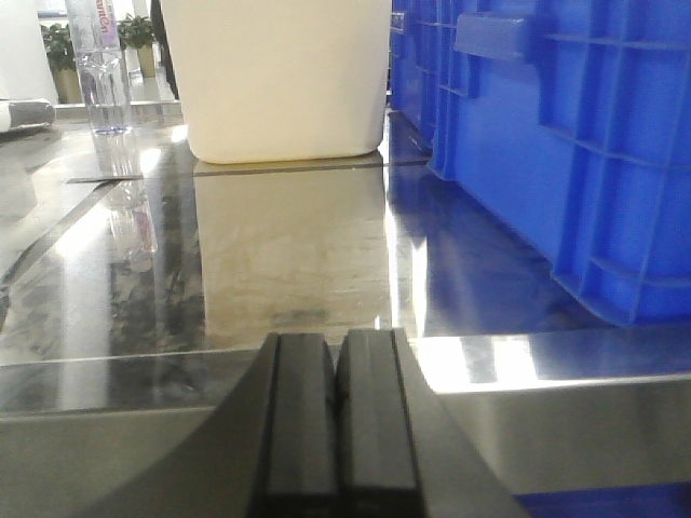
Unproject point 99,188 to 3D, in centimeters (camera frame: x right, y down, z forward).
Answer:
(-22.9, -4.5, 52.3)

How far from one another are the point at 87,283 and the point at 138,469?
0.156 m

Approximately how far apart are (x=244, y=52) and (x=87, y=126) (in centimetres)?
39.2

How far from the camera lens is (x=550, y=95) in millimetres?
303

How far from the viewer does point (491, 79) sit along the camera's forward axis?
14.93 inches

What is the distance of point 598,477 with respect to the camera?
225 millimetres

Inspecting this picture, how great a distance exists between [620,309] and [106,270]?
303 millimetres

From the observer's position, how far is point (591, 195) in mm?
277

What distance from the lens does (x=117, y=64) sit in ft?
2.401

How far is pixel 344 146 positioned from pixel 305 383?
0.507 metres

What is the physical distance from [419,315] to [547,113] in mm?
138

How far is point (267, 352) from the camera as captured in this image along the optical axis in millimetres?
105

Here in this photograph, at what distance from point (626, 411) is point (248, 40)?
17.86 inches

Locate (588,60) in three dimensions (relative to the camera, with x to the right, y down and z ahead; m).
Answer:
(0.123, -0.084, 0.259)

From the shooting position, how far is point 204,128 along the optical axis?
56.6 cm

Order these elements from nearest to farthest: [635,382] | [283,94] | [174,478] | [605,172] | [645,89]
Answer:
[174,478] < [635,382] < [645,89] < [605,172] < [283,94]

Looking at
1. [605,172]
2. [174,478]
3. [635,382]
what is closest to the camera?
[174,478]

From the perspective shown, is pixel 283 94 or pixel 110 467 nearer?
pixel 110 467

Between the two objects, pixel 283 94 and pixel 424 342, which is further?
pixel 283 94

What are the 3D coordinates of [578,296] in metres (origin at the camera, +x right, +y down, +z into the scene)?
(0.131, 0.033, 0.288)

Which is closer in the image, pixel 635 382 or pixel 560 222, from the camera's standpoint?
pixel 635 382

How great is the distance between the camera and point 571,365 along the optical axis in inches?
8.87

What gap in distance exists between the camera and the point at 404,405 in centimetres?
8.7
